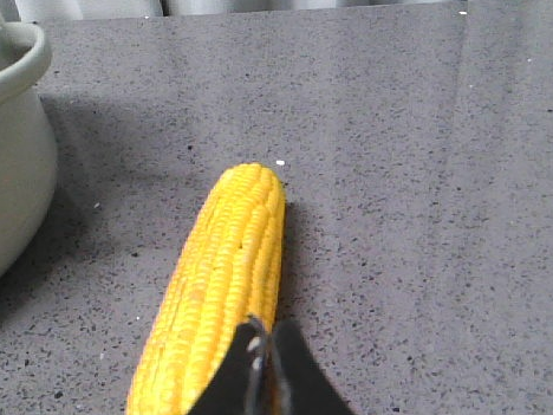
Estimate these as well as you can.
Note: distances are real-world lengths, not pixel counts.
| line length point x=49, y=403 to point x=92, y=315 | 2.0 inches. |
| point x=49, y=403 depth | 10.2 inches. |
| point x=92, y=315 depth estimate | 11.7 inches. |
| depth reading for point x=195, y=328 | 9.0 inches. |
| lens-to-point x=342, y=169 distance | 14.8 inches. |
| camera proximity point x=430, y=183 vs point x=245, y=331 | Point x=245, y=331. |
